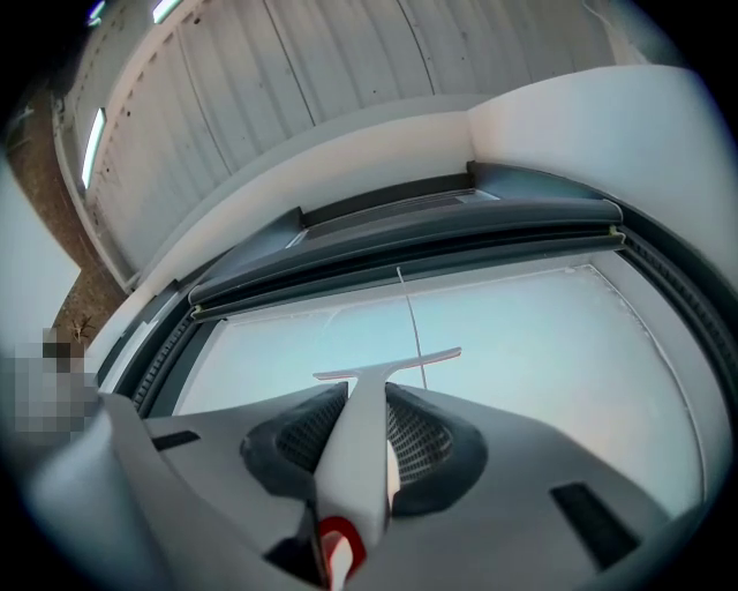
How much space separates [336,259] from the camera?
204 mm

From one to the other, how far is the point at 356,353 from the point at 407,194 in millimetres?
802

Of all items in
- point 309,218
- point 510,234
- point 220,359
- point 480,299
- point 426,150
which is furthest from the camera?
point 309,218

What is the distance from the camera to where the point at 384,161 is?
0.679 meters

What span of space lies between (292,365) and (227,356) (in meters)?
0.173

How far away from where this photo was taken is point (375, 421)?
0.313 ft

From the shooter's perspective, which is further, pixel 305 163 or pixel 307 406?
pixel 305 163

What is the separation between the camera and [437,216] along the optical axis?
17.6 cm

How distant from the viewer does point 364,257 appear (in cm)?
20.2

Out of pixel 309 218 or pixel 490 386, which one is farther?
pixel 309 218

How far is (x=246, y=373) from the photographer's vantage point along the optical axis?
0.237m

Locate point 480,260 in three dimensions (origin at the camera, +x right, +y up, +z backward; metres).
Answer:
(0.119, 0.041, -0.163)

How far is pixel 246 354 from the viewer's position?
0.268 m

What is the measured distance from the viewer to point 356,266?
20.5 cm

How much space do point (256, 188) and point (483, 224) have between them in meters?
1.098

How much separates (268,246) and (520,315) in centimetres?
74.8

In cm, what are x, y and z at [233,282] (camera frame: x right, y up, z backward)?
(-22.0, 2.8, -24.7)

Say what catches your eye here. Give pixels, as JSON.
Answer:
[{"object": "blade", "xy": [389, 368]}, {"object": "handle", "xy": [359, 463]}]
